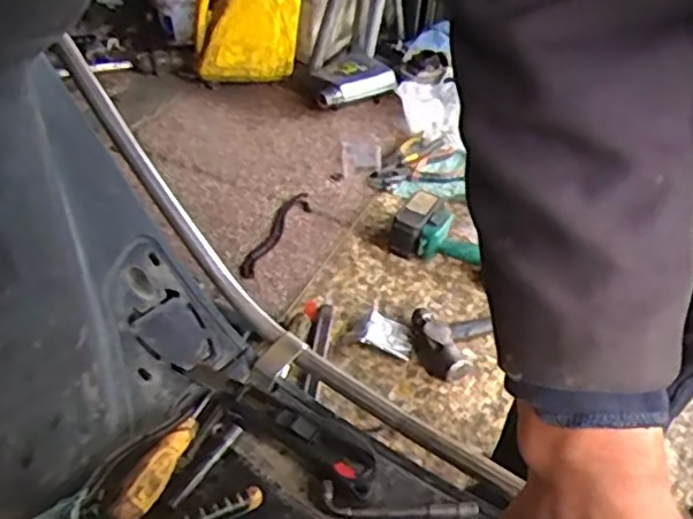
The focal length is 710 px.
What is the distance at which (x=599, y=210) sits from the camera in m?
0.29

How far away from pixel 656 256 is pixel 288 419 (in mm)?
342

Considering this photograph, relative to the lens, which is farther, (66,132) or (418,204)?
(418,204)

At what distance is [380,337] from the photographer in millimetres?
1062

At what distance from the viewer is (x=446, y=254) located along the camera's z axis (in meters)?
1.24

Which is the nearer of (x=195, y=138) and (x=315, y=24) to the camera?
(x=195, y=138)

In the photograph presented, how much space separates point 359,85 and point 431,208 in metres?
0.56

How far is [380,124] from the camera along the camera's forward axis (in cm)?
162.4

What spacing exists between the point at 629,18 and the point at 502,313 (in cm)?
13.1

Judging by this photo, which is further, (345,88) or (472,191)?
(345,88)

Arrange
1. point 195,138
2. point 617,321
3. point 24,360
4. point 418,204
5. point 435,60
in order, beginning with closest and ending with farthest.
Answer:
point 617,321, point 24,360, point 418,204, point 195,138, point 435,60

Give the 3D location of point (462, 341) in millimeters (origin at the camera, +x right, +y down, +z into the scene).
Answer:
(177, 125, 1079)

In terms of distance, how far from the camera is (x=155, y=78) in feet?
5.62

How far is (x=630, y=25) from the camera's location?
0.28 m

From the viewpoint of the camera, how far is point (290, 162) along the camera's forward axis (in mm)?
1478

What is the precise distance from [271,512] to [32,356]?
20.1 cm

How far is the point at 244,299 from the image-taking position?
0.66 m

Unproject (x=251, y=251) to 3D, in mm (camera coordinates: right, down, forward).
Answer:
(-165, -14, 1226)

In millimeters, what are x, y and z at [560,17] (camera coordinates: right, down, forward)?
(83, -93, 276)

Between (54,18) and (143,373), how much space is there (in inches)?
11.75

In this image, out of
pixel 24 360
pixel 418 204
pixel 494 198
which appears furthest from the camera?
pixel 418 204

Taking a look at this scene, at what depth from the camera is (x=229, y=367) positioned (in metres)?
0.62

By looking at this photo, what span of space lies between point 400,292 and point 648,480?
0.89 m
